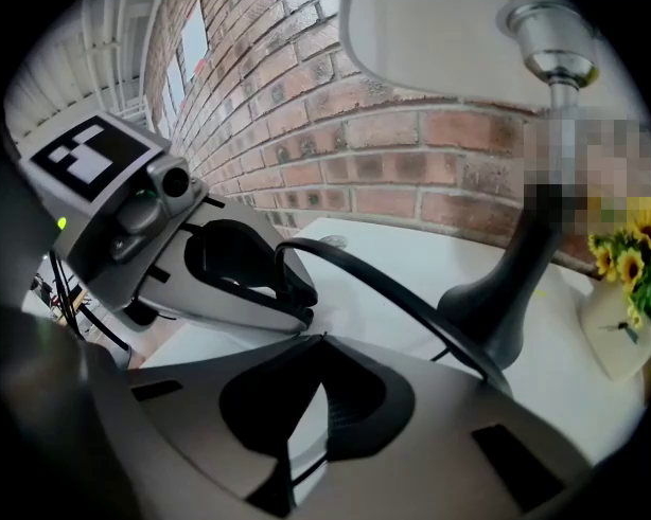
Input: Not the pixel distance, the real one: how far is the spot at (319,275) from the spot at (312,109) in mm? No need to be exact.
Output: 291 millimetres.
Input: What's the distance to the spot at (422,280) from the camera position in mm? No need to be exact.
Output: 173 millimetres.
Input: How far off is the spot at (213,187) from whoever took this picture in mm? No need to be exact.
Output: 631 millimetres.
